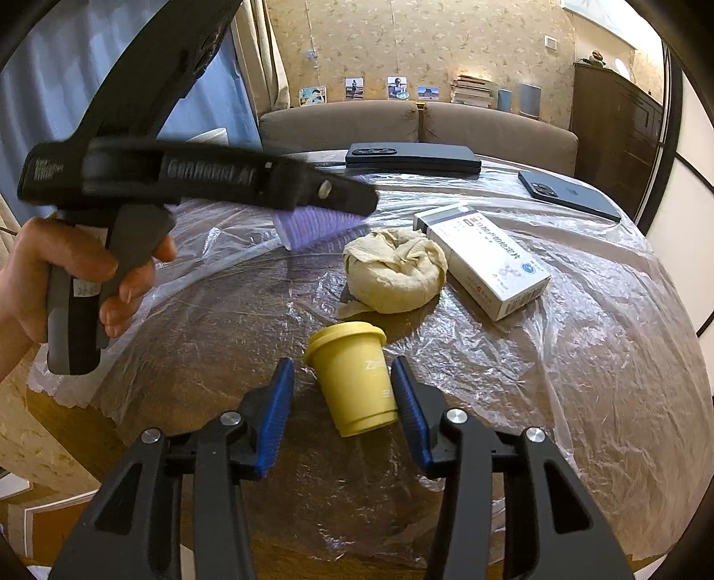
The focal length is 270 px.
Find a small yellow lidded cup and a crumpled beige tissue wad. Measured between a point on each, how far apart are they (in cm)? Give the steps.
Small yellow lidded cup: at (353, 379), depth ≈ 9.8 cm
Crumpled beige tissue wad: at (393, 277), depth ≈ 13.7 cm
Gap across the image ≈ 4.6 cm
Depth gap = 13.7 - 9.8 = 3.9 cm
Distance = √(gap across the image² + depth gap²) = √(4.6² + 3.9²) = 6.0 cm
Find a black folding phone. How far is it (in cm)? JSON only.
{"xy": [413, 159], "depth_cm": 25.8}
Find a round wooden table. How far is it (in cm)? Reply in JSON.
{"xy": [313, 527], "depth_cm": 8.2}
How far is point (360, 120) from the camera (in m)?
1.10
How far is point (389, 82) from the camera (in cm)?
111.3
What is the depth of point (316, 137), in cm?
119.3
